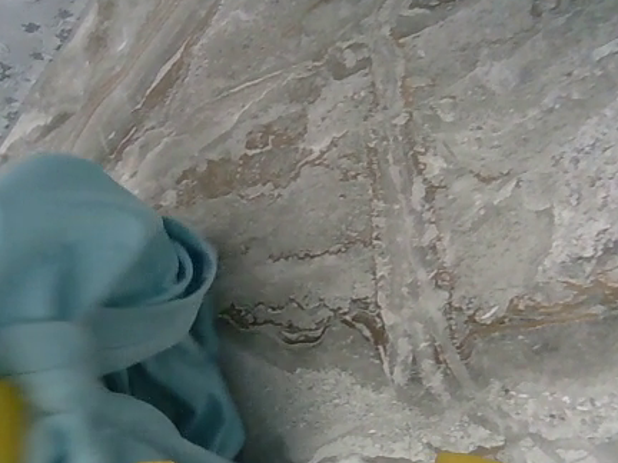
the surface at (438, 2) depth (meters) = 0.292
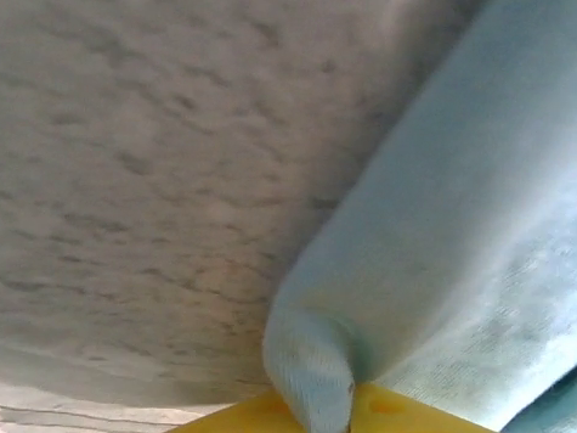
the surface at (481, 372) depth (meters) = 0.096
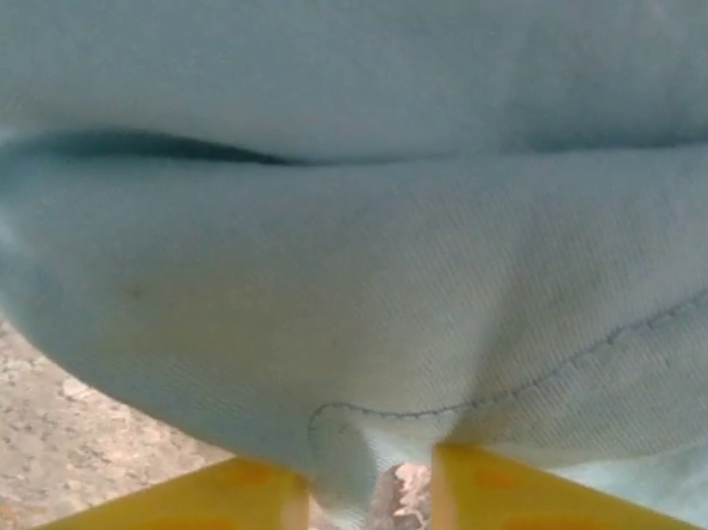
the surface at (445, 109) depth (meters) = 0.065
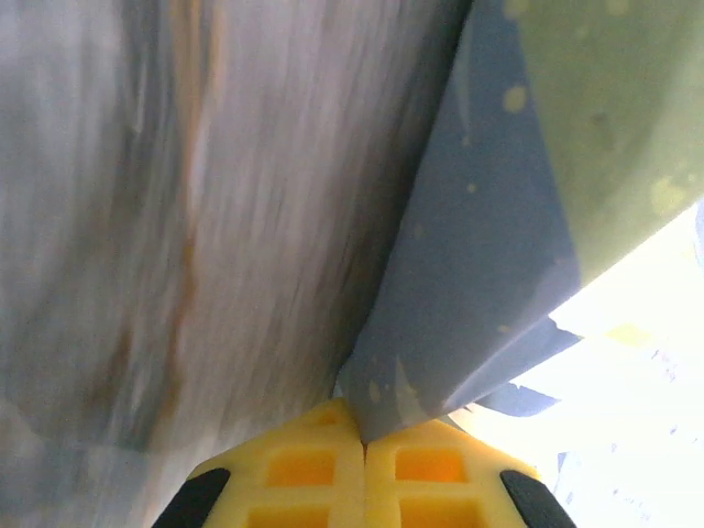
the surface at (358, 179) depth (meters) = 0.067
